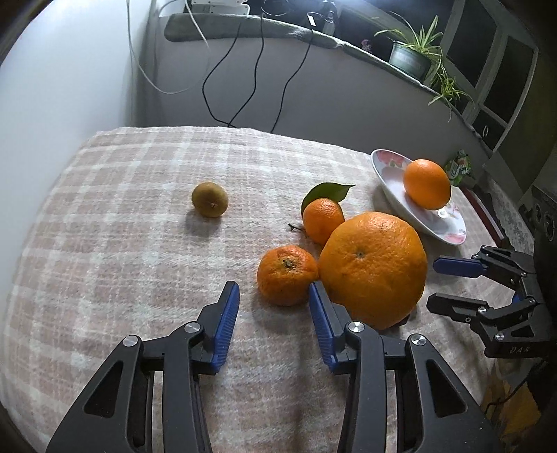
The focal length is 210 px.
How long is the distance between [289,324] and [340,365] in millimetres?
65

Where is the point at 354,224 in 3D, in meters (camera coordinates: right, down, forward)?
(0.047, -0.004, 0.120)

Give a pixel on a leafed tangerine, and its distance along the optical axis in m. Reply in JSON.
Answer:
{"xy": [323, 219], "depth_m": 0.154}

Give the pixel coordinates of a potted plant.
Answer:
[411, 59]

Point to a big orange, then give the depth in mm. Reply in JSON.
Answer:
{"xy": [372, 268], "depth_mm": 101}

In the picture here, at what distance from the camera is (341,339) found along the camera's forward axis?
0.238 ft

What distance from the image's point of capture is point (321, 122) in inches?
21.88

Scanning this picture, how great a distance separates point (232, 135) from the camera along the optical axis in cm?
25.4

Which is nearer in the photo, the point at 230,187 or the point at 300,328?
the point at 300,328

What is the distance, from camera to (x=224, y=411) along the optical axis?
0.274 ft

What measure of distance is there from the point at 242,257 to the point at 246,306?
0.121ft

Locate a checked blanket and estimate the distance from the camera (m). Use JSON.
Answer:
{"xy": [139, 208], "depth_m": 0.153}

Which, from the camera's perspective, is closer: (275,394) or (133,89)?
(275,394)

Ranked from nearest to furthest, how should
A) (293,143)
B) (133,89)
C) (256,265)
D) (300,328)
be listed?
1. (300,328)
2. (256,265)
3. (293,143)
4. (133,89)

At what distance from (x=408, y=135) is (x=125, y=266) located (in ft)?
2.758

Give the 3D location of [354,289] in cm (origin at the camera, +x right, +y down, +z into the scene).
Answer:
(4.1, 3.0, 10.4)

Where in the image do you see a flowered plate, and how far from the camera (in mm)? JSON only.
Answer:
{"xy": [389, 174], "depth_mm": 273}

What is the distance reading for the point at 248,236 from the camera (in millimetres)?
165

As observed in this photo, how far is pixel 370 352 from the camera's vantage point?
0.062 meters

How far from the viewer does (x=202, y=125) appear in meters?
0.490

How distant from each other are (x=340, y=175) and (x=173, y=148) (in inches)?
8.12

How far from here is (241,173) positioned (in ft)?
0.689
